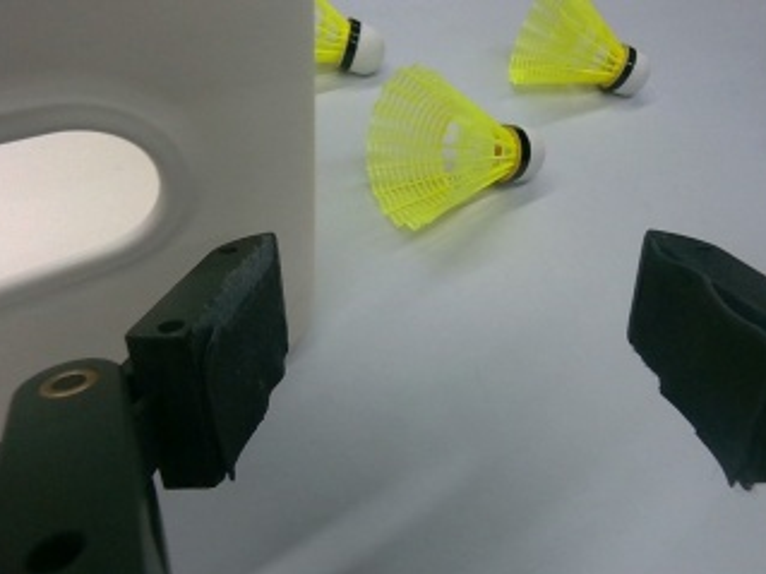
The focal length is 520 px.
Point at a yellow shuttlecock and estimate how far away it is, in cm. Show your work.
Position in the image: (445, 152)
Opposite edges: (398, 225), (475, 106)
Size in the image = √((475 - 398)² + (225 - 106)²) = 142 px
Actual size ≈ 6.0 cm
Depth = focal length · actual size / size in the image = 520 · 6.0 / 142 = 22.0 cm
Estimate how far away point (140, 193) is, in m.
0.220
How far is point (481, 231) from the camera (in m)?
0.236
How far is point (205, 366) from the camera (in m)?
0.072
